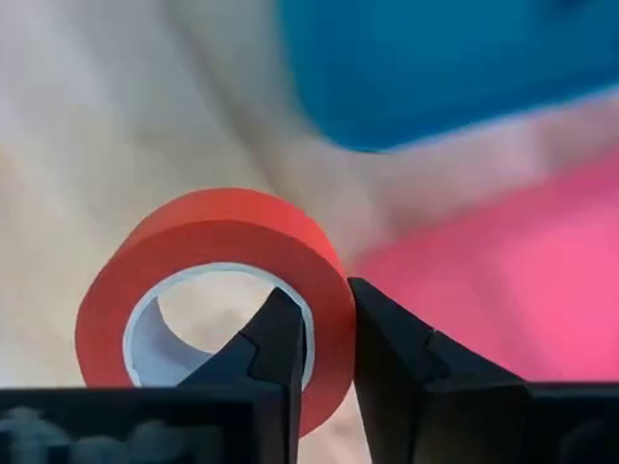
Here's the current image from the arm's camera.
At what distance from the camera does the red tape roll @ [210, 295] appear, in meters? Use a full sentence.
The estimated depth of the red tape roll @ [210, 295] from the camera is 0.206 meters.
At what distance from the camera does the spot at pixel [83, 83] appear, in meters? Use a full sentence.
The estimated depth of the spot at pixel [83, 83] from the camera is 0.172 meters.
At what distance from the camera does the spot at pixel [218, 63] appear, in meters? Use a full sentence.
The estimated depth of the spot at pixel [218, 63] from the camera is 0.182 meters.
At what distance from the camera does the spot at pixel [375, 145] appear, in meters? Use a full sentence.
The estimated depth of the spot at pixel [375, 145] from the camera is 0.203 meters.
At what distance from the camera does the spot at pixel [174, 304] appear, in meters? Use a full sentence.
The estimated depth of the spot at pixel [174, 304] from the camera is 0.203 meters.
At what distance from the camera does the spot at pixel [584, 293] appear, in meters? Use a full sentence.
The estimated depth of the spot at pixel [584, 293] from the camera is 0.248 meters.
